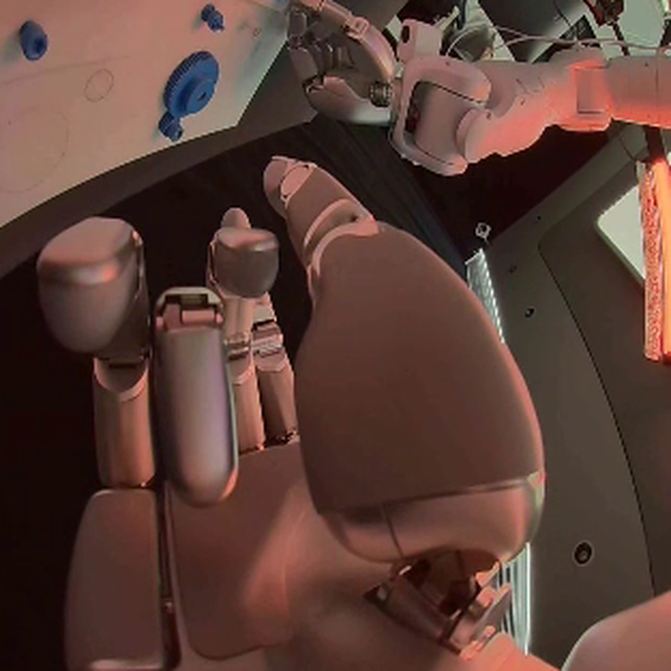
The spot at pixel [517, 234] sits 256 centimetres from the camera.
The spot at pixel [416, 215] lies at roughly 231 centimetres from the camera.
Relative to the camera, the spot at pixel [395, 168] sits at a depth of 219 centimetres.
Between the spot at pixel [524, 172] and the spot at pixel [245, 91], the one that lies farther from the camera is the spot at pixel [524, 172].
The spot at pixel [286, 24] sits 26 centimetres from the camera.
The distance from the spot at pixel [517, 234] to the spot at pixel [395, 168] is 145 centimetres.
